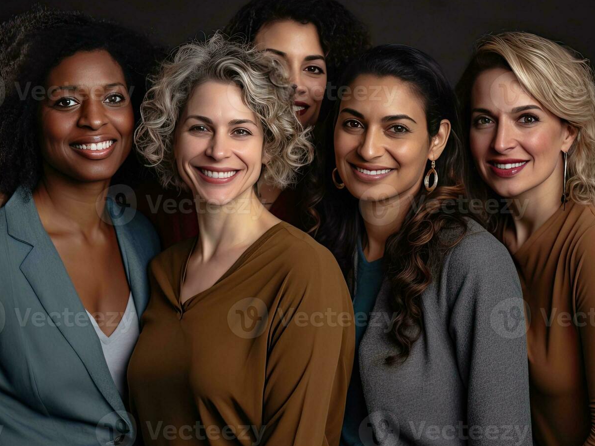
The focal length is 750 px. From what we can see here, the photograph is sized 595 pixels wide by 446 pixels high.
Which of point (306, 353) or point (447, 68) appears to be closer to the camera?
point (306, 353)

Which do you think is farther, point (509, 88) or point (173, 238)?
point (173, 238)

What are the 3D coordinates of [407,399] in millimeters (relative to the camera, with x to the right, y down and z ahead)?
(410, 657, 2816)

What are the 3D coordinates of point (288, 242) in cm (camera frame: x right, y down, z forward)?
(-3, 7, 268)

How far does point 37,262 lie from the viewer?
281 centimetres

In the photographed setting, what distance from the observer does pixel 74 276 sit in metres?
2.97

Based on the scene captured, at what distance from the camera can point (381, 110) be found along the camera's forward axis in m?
2.93

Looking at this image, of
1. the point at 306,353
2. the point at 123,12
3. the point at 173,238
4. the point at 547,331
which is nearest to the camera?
the point at 306,353

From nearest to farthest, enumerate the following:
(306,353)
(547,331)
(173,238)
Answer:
(306,353) → (547,331) → (173,238)

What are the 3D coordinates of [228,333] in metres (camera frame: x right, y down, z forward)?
(-0.24, 0.38, 2.62)

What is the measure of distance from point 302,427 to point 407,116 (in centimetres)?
125

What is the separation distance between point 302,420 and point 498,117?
1.43 meters

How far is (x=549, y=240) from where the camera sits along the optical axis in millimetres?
3000

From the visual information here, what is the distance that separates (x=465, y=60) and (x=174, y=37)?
72.1 inches

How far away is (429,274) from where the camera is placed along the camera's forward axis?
2.80 metres

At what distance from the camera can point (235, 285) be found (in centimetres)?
269

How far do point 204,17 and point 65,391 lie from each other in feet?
9.11

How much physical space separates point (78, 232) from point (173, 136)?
576 mm

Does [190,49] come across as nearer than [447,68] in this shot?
Yes

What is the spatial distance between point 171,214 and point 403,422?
1.45 metres

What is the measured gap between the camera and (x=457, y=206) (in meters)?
3.02

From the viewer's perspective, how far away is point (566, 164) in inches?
124

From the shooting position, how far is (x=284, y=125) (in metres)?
2.88
